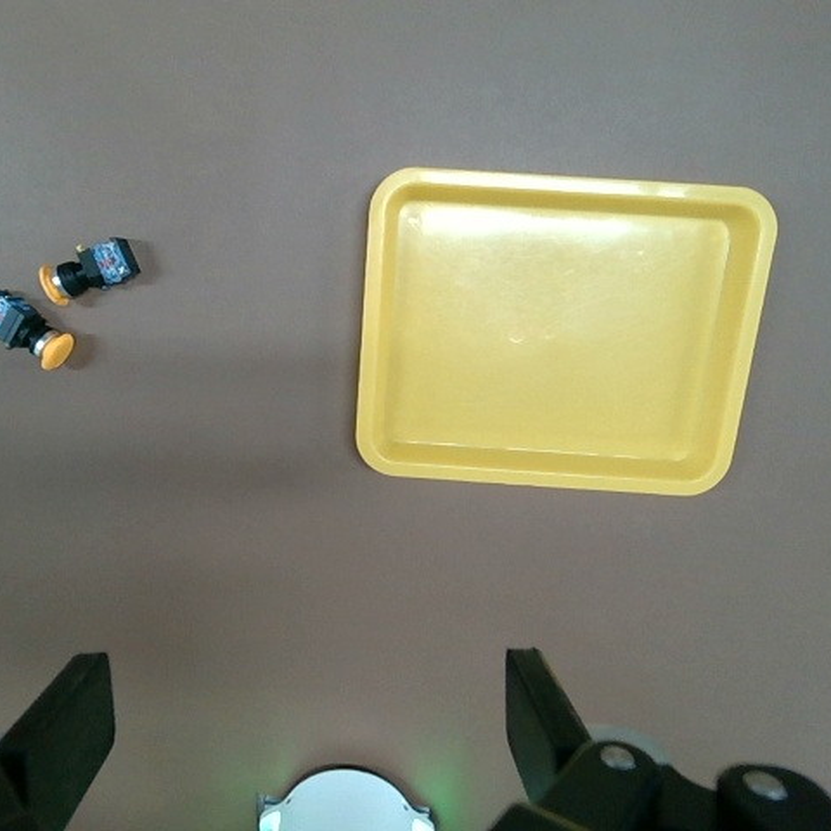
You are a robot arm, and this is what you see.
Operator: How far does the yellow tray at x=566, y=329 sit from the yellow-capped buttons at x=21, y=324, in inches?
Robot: 19.0 inches
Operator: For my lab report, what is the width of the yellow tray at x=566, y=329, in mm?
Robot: 336 millimeters
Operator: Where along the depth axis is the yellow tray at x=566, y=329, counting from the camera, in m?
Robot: 0.594 meters
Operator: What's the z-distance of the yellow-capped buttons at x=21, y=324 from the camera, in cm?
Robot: 58.7 centimeters
